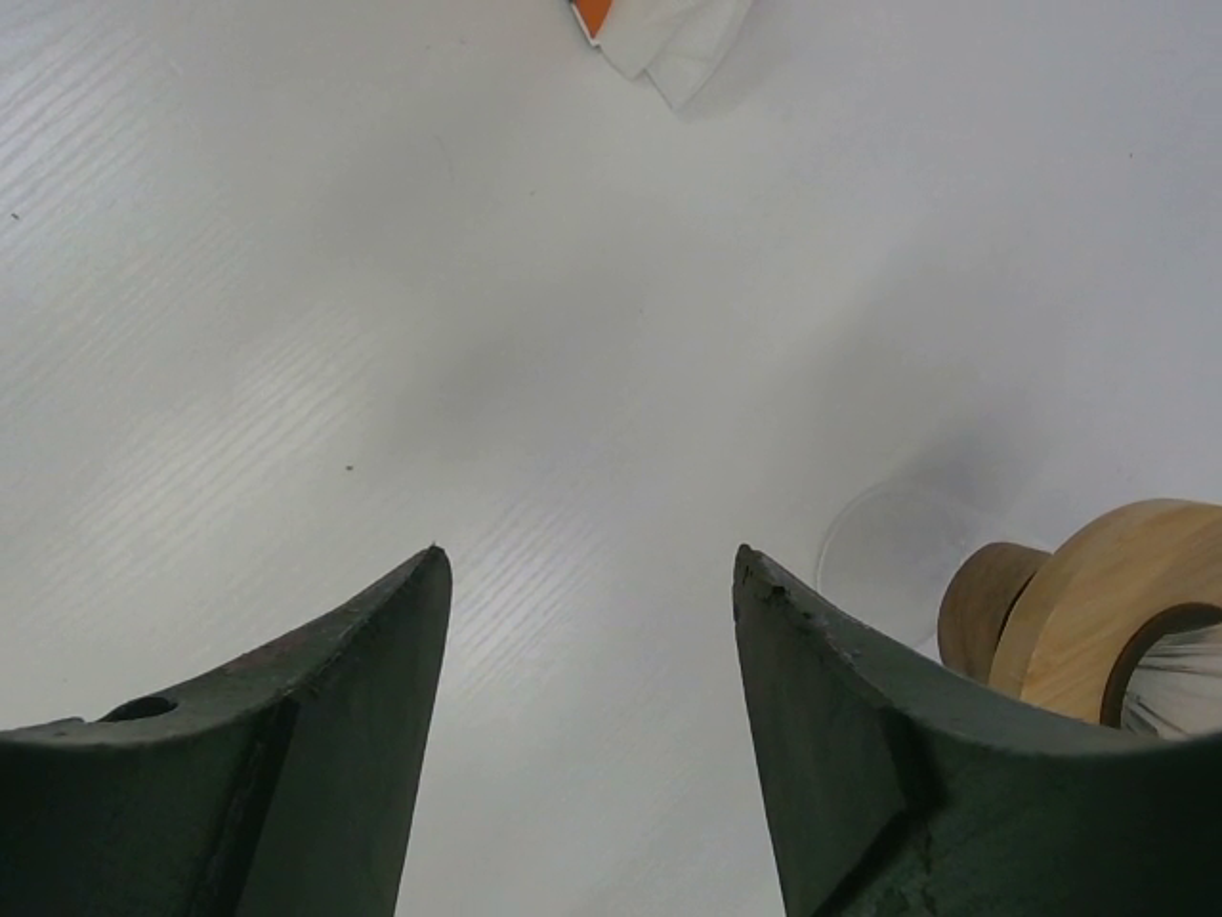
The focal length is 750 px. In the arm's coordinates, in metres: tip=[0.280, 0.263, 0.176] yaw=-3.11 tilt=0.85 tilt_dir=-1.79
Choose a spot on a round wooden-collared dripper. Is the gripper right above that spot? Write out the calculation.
Round wooden-collared dripper: at (1054, 629)
Where the gripper would land: (488, 490)
Gap right in the picture ≈ 0.135 m
Gap up in the picture ≈ -0.027 m
Picture right, in the arm's axes = (cos(yaw), sin(yaw)) = (cos(-3.11), sin(-3.11)) = (-1.000, -0.032)
Picture up, in the arm's axes = (-sin(yaw), cos(yaw)) = (0.032, -1.000)
Move = gap right · picture right + gap up · picture up = 0.135 · (-1.000, -0.032) + (-0.027) · (0.032, -1.000) = (-0.136, 0.023) m
Goal = tip + move = (0.280, 0.263) + (-0.136, 0.023) = (0.144, 0.286) m
Distance to move = √((-0.136)² + 0.023²) = 0.138 m
Lined up (within 0.02 m)? 0.138 ≥ 0.02, so no
